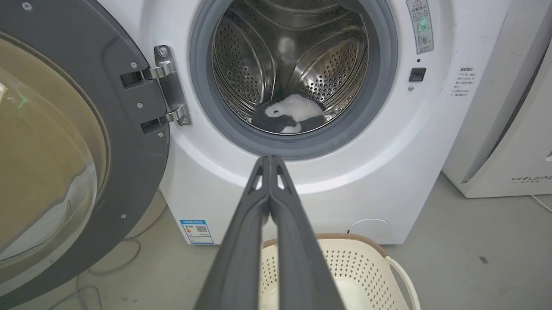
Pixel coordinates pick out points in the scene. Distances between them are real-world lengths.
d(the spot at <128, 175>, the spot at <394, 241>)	0.643 m.
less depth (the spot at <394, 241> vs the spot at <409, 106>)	The spot at <409, 106>.
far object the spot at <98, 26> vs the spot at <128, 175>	The spot at <128, 175>.
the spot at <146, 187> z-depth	0.367 m.
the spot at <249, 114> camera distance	0.553 m.
